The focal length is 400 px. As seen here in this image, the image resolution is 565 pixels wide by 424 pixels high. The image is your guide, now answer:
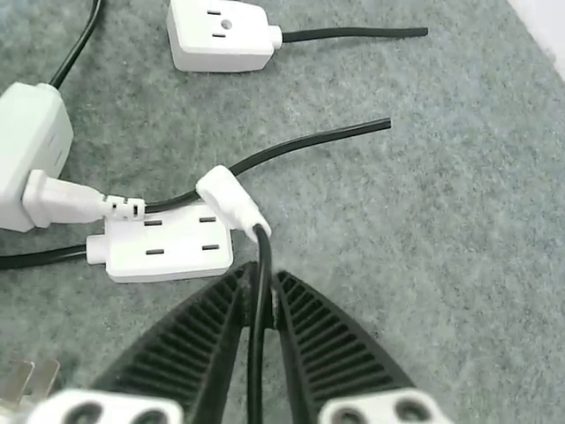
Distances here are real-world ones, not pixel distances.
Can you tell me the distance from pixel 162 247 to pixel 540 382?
23.9 cm

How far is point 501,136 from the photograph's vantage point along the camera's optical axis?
28.9 centimetres

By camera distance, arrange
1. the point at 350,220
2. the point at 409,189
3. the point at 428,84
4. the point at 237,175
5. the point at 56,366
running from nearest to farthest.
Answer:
1. the point at 56,366
2. the point at 237,175
3. the point at 350,220
4. the point at 409,189
5. the point at 428,84

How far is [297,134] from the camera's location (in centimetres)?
22.0

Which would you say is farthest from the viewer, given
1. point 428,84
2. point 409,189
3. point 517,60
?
point 517,60

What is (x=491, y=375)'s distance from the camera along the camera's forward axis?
0.230 m

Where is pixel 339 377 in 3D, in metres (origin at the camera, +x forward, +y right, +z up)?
(0.086, 0.010, -0.036)

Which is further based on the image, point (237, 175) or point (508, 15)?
point (508, 15)

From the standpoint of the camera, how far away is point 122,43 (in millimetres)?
193

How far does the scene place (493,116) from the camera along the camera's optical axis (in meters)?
0.292

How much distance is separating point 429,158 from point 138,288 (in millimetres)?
188

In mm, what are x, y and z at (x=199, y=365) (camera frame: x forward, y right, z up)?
(88, -20, -34)

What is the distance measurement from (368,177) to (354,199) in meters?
0.018

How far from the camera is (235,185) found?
148mm

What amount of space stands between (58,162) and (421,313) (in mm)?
192

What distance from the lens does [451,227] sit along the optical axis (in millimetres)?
247

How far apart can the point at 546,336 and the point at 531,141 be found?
142 mm

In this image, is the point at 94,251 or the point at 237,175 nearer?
the point at 94,251

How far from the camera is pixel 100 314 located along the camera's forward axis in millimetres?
161

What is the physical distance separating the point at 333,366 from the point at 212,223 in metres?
0.094

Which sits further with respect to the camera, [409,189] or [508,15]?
[508,15]

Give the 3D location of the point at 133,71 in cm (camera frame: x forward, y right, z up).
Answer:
(19.2, -7.5, 6.7)

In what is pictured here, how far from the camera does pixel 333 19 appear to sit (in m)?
0.253
